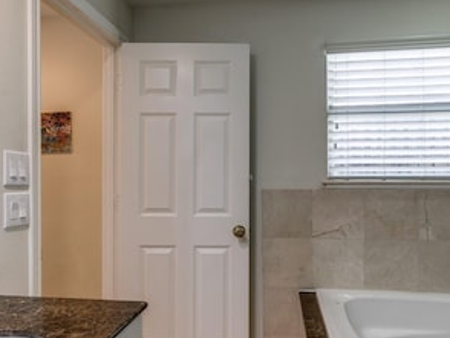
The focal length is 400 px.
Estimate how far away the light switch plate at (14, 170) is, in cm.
143.8
